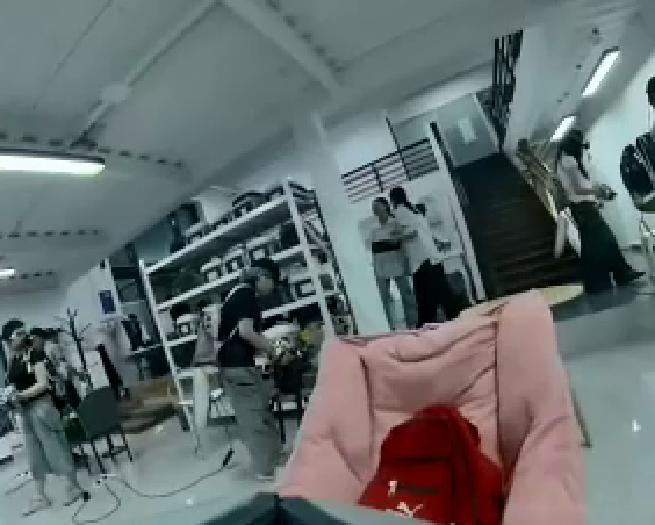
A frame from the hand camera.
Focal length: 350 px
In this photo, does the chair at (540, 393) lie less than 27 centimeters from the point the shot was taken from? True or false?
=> False.
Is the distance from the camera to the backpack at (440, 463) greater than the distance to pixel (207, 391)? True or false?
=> False.
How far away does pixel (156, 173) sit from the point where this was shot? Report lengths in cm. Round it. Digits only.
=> 363
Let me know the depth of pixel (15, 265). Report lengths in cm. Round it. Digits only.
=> 396
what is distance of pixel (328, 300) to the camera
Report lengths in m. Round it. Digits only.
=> 3.04
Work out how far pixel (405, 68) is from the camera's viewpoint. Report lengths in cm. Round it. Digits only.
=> 307
